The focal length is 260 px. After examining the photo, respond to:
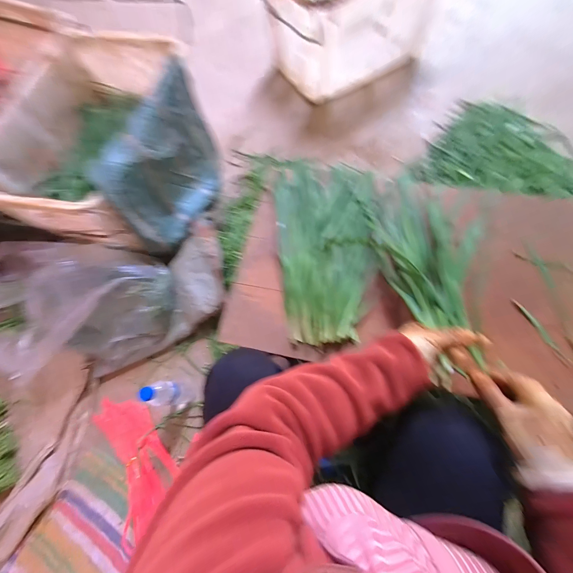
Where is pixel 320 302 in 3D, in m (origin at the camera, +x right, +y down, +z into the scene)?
(0.061, 0.029, 0.463)

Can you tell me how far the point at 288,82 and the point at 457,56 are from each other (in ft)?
3.093

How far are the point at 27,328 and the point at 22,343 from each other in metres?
0.048

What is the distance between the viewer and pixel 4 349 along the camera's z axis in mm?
806

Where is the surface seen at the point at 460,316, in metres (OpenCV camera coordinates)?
(0.253, 0.043, 0.375)

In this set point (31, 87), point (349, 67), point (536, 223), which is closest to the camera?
point (536, 223)

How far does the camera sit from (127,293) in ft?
2.472

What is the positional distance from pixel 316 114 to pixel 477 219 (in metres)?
0.954

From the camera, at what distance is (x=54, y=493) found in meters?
0.730

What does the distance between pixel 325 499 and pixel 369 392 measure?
0.127m

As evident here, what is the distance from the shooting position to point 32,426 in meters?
0.777

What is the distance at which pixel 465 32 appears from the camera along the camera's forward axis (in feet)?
4.242

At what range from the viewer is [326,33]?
89.3 cm

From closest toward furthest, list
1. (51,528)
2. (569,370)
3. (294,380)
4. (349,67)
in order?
1. (294,380)
2. (569,370)
3. (51,528)
4. (349,67)

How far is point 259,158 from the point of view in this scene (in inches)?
44.60

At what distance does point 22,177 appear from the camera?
863mm

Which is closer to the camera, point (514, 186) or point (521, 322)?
point (521, 322)

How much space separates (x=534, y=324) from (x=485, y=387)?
0.731 ft

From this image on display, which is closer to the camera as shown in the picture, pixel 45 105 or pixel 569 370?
pixel 569 370

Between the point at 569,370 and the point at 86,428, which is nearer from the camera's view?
the point at 569,370

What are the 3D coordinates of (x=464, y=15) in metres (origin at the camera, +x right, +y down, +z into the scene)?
(0.877, -1.333, 1.270)

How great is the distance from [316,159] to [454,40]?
1.141m

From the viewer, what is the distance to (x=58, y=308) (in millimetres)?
802
